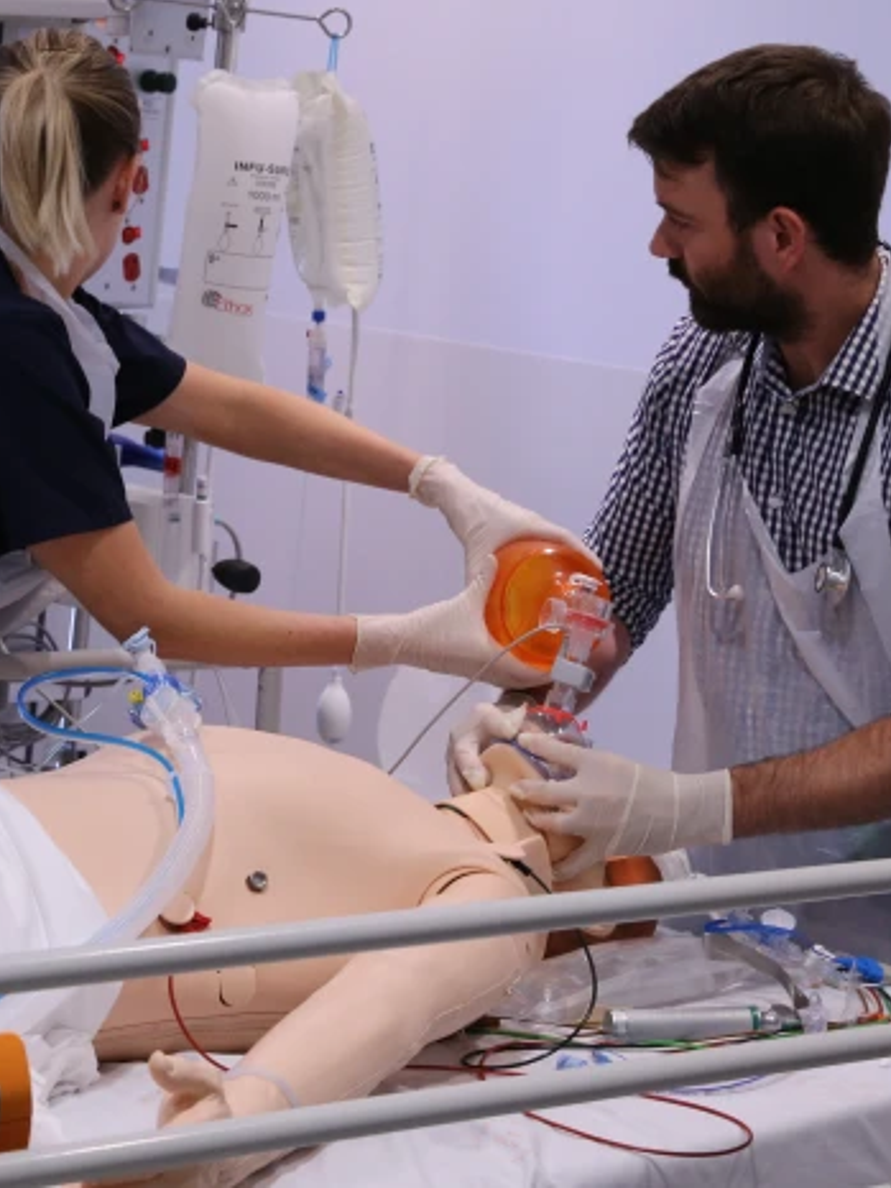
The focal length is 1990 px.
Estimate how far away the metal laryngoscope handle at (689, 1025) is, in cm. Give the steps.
Endpoints: (601, 1028), (800, 1020)
True span ≈ 20.8 cm
Span in the image = √((800 − 601)² + (1028 − 1020)²) = 199 px
Depth = focal length × true span / span in the image = 1990 × 20.8 / 199 = 208.0 cm
